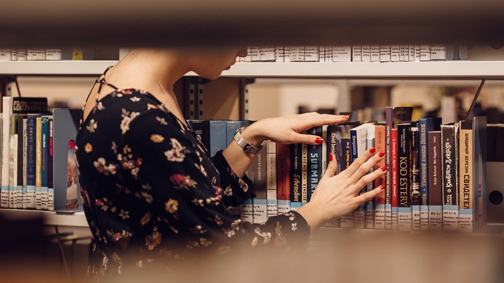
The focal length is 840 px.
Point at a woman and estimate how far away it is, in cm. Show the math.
Position in the image: (178, 171)
Edge pixels: (76, 145), (373, 197)
Size in pixels = √((373 − 76)² + (197 − 145)²) = 302 px
Real size ≈ 51.8 cm
Depth = focal length × real size / size in pixels = 840 × 51.8 / 302 = 144.1 cm
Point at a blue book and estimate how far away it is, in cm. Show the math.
Position in the image: (424, 164)
Edge pixels: (422, 229), (427, 118)
Size in pixels = √((427 − 422)² + (229 − 118)²) = 111 px
Real size ≈ 23.7 cm
Depth = focal length × real size / size in pixels = 840 × 23.7 / 111 = 179.4 cm
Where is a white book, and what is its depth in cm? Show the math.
Position in the image: (271, 179)
Edge pixels: (270, 141), (272, 215)
Size in pixels = √((272 − 270)² + (215 − 141)²) = 74 px
Real size ≈ 16.7 cm
Depth = focal length × real size / size in pixels = 840 × 16.7 / 74 = 189.6 cm
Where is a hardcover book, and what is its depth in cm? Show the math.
Position in the image: (450, 175)
Edge pixels: (449, 123), (451, 229)
Size in pixels = √((451 − 449)² + (229 − 123)²) = 106 px
Real size ≈ 22.3 cm
Depth = focal length × real size / size in pixels = 840 × 22.3 / 106 = 176.7 cm
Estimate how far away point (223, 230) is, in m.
1.424
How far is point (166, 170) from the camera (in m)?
1.393
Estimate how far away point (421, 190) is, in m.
1.781
